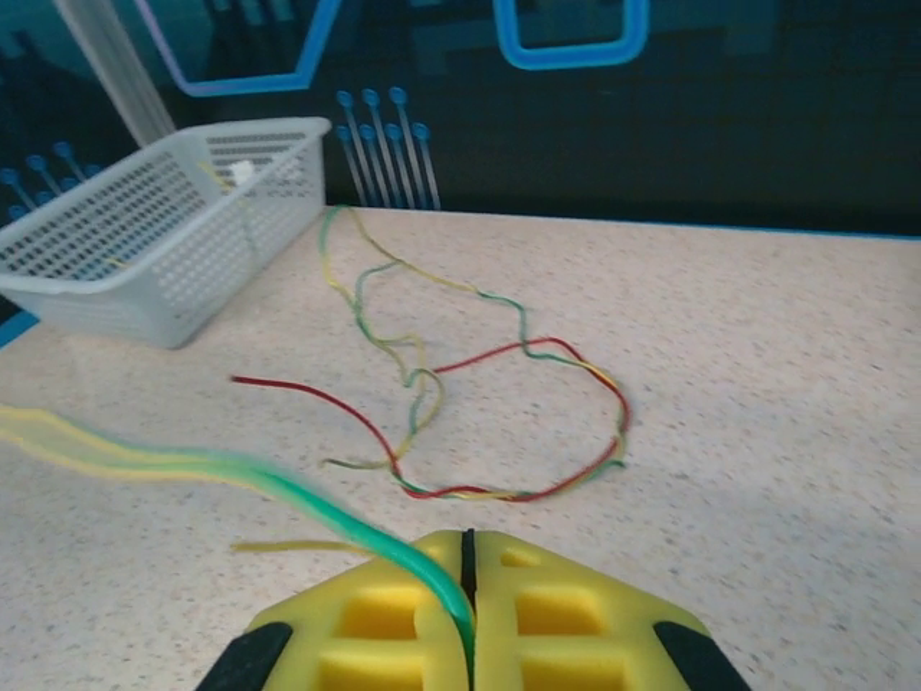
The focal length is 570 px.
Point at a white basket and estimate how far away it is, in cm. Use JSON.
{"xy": [174, 244], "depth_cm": 47.9}
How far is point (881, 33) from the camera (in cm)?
40.0
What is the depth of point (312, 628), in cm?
6.3
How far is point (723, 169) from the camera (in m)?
0.508
